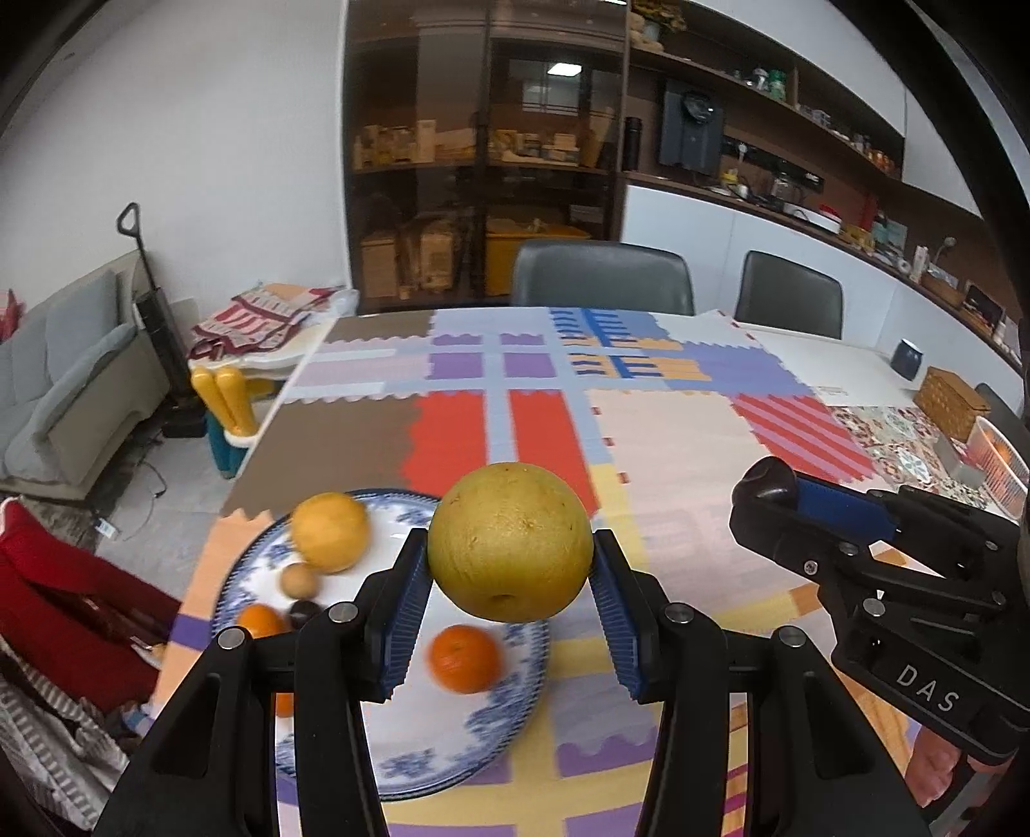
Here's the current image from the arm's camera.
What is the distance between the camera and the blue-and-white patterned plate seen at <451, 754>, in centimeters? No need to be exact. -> That's 15 cm.
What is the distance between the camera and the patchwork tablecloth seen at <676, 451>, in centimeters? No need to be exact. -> That's 36 cm.
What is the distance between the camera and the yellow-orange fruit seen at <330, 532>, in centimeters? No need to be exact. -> That's 21 cm.
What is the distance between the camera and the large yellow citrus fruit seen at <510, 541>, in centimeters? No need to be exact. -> That's 9 cm.
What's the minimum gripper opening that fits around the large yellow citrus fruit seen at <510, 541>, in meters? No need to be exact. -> It's about 0.04 m across.
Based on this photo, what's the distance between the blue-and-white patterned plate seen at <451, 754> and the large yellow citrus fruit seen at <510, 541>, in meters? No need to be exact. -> approx 0.15 m
